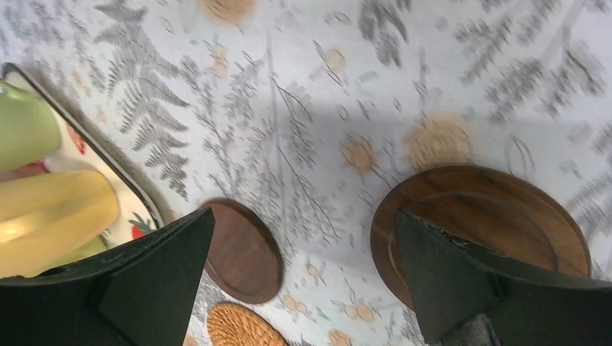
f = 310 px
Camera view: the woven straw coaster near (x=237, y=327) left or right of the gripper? left
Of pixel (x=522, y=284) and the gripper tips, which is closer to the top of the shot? the gripper tips
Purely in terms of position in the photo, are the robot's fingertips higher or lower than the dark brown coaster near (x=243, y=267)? higher
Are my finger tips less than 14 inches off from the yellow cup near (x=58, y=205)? yes
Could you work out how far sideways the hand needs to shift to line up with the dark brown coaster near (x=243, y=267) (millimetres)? left 46 millimetres
